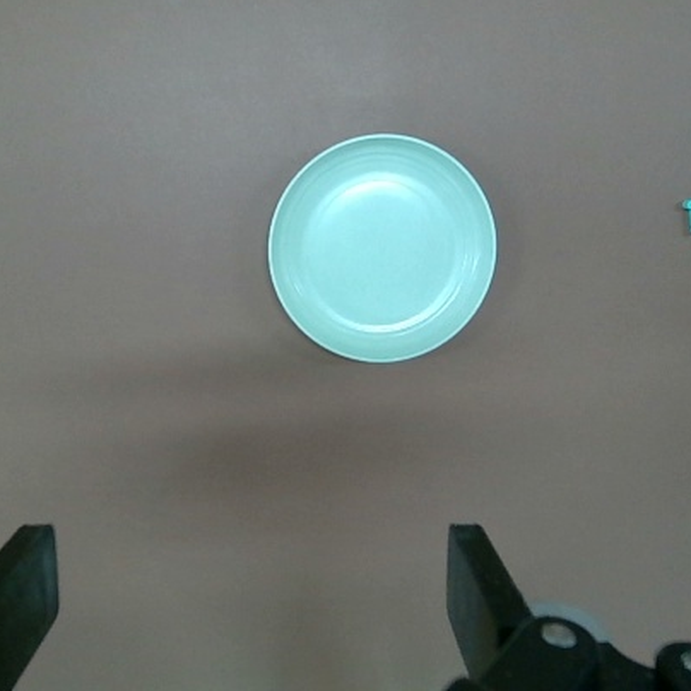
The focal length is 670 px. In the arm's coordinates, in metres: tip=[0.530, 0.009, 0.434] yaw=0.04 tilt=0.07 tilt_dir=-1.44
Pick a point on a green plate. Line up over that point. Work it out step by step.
Green plate: pixel (383, 230)
Spot straight below the gripper: (281, 283)
Gap right in the image ≈ 0.092 m
Gap up in the image ≈ 0.042 m
Image right, in the arm's axes = (cos(yaw), sin(yaw)) = (cos(0.04), sin(0.04)) = (0.999, 0.040)
Image up, in the arm's axes = (-sin(yaw), cos(yaw)) = (-0.040, 0.999)
Move = gap right · image right + gap up · image up = 0.092 · (0.999, 0.040) + 0.042 · (-0.040, 0.999) = (0.090, 0.046) m
Target = tip + move = (0.530, 0.009) + (0.090, 0.046) = (0.620, 0.055) m
Length of the move = √(0.090² + 0.046²) = 0.101 m
Lined up to begin with (within 0.02 m)? 0.101 ≥ 0.02, so no
